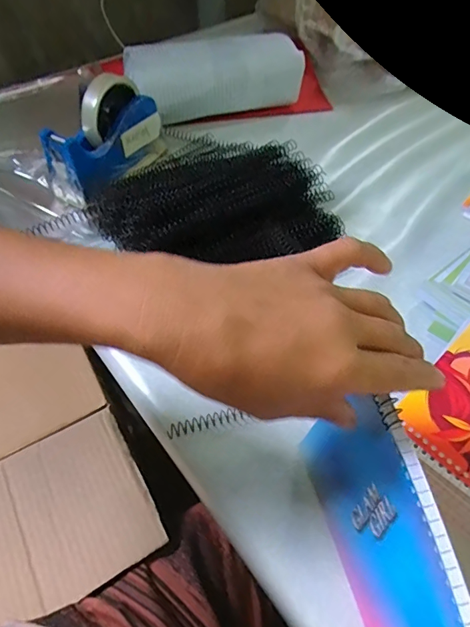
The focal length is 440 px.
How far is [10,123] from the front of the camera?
0.749m

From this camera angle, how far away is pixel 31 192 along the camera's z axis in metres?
0.612

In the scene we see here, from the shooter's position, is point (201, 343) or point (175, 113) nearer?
point (201, 343)

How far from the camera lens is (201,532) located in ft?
1.475

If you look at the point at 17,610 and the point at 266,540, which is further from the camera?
the point at 17,610

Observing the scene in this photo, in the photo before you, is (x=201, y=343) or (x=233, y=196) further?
(x=233, y=196)

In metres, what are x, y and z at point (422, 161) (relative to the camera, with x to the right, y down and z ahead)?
(0.261, -0.211, 0.605)

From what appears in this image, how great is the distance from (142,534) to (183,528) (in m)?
0.046

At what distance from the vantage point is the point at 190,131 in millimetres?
625

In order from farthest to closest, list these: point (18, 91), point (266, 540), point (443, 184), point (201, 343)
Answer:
1. point (18, 91)
2. point (443, 184)
3. point (266, 540)
4. point (201, 343)

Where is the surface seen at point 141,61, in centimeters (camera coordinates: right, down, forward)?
(-12.8, -34.4, 59.5)

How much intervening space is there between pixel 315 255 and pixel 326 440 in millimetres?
174

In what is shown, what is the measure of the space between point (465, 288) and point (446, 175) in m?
0.262

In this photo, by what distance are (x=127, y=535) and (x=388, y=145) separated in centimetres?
59.1

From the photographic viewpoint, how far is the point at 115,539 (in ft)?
1.410

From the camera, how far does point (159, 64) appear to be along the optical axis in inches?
23.50

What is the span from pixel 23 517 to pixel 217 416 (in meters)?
0.248

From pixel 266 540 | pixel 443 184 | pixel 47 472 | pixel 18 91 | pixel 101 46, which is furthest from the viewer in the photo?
pixel 101 46

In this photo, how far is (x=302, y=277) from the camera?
0.668 ft

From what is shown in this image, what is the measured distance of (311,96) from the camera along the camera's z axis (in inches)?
28.80

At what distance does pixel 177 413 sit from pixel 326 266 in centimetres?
21.3

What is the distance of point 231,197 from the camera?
0.448 meters

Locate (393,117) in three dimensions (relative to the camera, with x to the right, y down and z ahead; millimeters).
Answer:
(243, -300, 667)
